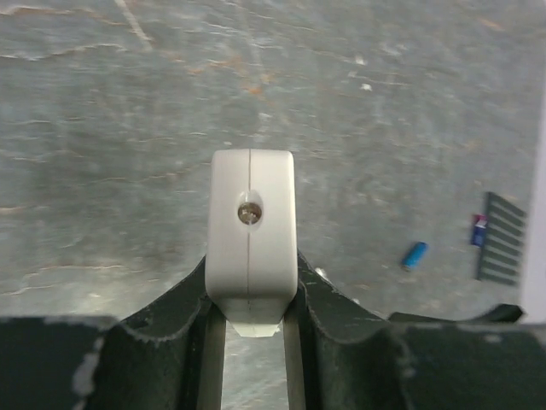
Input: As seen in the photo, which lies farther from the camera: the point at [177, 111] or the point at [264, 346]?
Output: the point at [264, 346]
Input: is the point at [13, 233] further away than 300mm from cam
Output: no
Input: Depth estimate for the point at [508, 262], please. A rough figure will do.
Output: 576mm
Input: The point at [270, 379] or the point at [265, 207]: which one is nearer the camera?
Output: the point at [265, 207]
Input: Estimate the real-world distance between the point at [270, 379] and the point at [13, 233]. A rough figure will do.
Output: 208mm
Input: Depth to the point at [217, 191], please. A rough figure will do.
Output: 79mm
